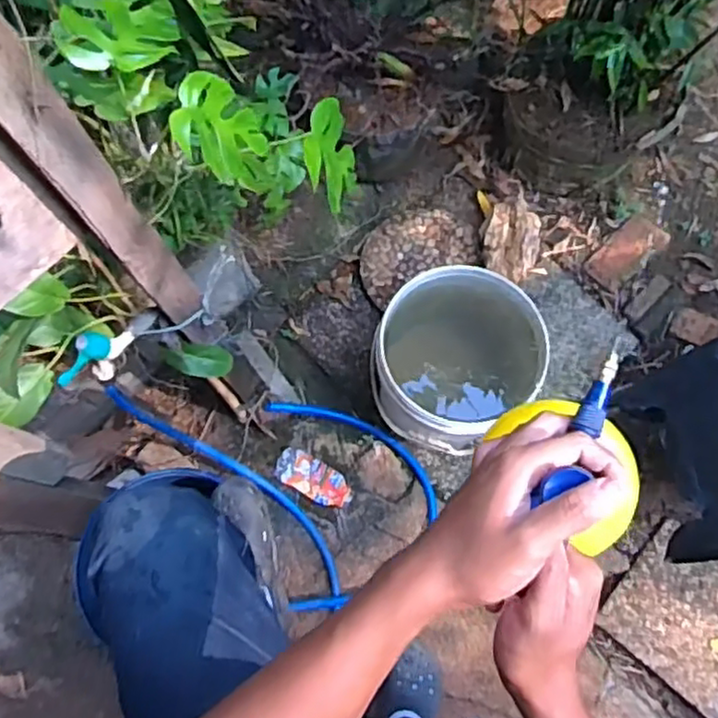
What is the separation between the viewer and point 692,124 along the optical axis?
1770mm

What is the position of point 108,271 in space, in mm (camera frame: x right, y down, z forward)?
(-322, -112, 889)

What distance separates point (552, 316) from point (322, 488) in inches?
26.16

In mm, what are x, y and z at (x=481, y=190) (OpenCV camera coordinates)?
(297, -409, 1679)

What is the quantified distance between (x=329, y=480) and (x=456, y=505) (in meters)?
1.056

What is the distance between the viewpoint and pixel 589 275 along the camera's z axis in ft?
5.281

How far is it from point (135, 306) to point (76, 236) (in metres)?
0.202

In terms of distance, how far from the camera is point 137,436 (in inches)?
59.34

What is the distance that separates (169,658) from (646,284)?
1.384 meters

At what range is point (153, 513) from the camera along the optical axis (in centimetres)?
63.7

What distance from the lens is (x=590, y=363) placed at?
1.579m

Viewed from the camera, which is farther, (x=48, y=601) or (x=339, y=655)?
(x=48, y=601)

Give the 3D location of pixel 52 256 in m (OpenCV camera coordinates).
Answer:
(-0.354, -0.119, 0.796)

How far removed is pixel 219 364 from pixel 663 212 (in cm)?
118.1

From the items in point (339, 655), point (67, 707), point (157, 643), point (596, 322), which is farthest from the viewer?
point (596, 322)

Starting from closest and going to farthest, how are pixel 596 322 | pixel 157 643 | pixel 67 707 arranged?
pixel 157 643 → pixel 67 707 → pixel 596 322

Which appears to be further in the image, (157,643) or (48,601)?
(48,601)

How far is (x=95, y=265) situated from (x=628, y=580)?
1200mm

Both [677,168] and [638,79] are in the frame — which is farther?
[677,168]

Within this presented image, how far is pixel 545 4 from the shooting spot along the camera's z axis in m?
1.857

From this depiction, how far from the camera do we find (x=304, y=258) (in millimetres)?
1643

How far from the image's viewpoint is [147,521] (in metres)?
0.632

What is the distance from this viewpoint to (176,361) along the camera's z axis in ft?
3.638
